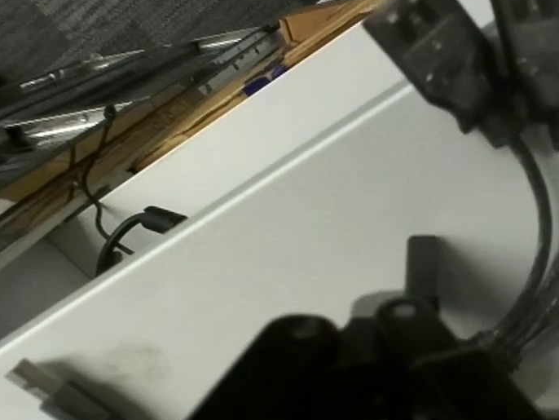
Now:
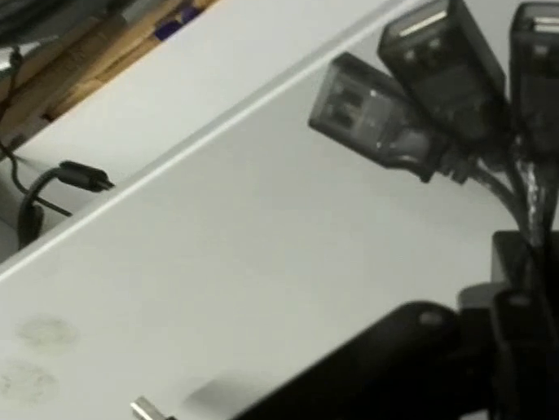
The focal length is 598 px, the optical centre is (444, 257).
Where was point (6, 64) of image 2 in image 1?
[100, 120]
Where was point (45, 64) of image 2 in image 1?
[135, 121]
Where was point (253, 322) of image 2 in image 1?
hidden
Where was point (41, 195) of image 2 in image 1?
[121, 241]
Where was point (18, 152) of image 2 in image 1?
[103, 200]
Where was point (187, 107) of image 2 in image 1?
[271, 157]
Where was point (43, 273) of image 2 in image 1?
[137, 289]
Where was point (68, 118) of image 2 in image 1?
[154, 168]
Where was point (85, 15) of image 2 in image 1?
[173, 82]
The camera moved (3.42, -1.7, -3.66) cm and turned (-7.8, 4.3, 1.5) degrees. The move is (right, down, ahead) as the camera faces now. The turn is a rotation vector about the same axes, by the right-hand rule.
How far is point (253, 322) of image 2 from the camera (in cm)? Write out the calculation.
Same point in image 1: hidden, so can't triangulate
Depth by eye ≈ 22.5 cm
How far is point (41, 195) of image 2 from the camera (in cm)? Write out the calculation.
Same point in image 1: (121, 241)
Lens distortion: small
Corrected for the turn = (121, 241) rotated by (7.8, -4.3, -1.5) degrees = (54, 166)
Parallax in y = 166 − 195 = -29 px
Pixels from centre = 166 − 257 = -91 px
Depth = (focal length × move down − pixels from centre × move ahead) ÷ parallax = (598 × (-1.7) − (-91) × (-3.66)) ÷ (-29) = (-1016.6 − 333.06) ÷ (-29) = -1349.66 ÷ (-29) = 46.5 cm
